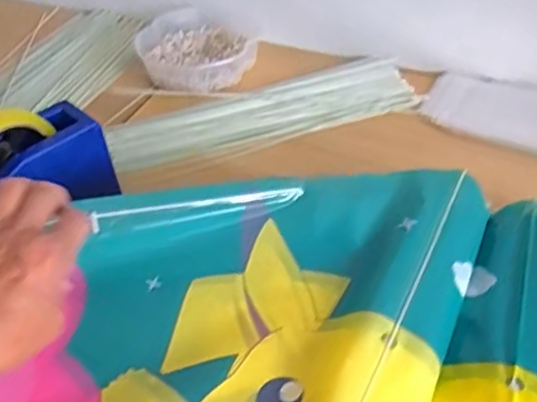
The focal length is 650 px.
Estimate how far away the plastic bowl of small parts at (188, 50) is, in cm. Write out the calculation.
Endpoints: (134, 46), (257, 46)
True span ≈ 16.2 cm
Span in the image = 257 - 134 = 123 px
Depth = focal length · true span / span in the image = 650 · 16.2 / 123 = 85.6 cm
